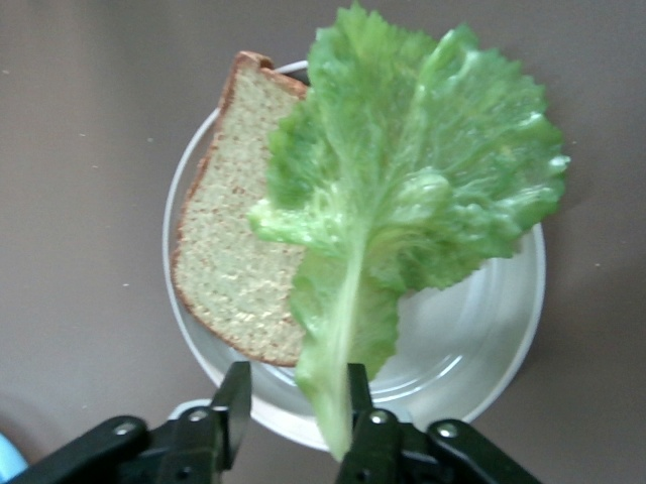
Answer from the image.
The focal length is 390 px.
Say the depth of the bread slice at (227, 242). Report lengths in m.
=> 0.204 metres
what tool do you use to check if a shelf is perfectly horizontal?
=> a spirit level
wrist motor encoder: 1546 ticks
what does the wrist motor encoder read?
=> 1546 ticks
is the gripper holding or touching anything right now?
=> its jaws are open with the stem end of a leaf between them, but it doesn't clearly have a grip on it.
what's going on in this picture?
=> a black gripper is over a clear plate with a slice of bread and a green lettuce leaf on a brownish-grey table.
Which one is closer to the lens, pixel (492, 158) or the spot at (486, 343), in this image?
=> pixel (492, 158)
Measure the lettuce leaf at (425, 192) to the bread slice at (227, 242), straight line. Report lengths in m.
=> 0.105 metres
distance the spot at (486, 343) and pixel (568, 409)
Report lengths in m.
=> 0.056 metres
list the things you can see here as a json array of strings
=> ["lettuce leaf", "bread slice", "clear plate", "table", "black gripper jaws", "light blue object at the edge"]
